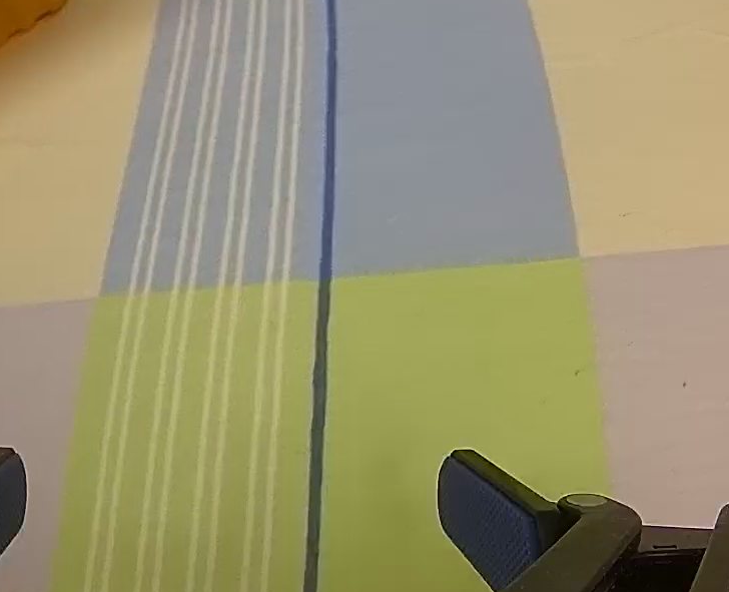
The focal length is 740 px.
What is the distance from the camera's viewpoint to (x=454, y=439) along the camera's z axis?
19.5cm

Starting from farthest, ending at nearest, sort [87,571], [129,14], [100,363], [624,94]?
[129,14] → [624,94] → [100,363] → [87,571]

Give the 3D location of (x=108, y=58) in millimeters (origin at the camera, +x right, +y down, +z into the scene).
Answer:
(-101, -97, 280)

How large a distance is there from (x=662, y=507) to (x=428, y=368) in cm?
7.5

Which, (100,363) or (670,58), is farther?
(670,58)

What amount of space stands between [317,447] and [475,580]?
0.181 ft

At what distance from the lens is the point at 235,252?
230mm

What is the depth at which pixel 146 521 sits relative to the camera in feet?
0.633

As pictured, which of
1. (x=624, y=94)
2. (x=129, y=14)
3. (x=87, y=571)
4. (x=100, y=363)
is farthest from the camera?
(x=129, y=14)

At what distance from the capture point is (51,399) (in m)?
0.213

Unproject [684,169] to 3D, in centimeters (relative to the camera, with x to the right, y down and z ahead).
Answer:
(10.4, -3.9, 22.4)

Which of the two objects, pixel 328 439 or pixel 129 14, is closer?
pixel 328 439

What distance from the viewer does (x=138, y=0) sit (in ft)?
0.966

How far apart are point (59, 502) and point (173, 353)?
5.6cm

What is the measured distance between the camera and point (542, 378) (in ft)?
0.657

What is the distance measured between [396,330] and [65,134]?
149 millimetres

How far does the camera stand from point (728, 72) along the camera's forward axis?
0.240 m

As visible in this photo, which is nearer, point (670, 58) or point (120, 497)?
point (120, 497)

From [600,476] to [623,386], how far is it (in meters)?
0.026

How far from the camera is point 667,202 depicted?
0.220 metres

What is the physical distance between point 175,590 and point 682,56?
241 mm

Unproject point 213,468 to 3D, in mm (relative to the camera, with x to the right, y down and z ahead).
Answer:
(-40, 47, 198)

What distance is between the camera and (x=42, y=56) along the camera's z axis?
286 mm
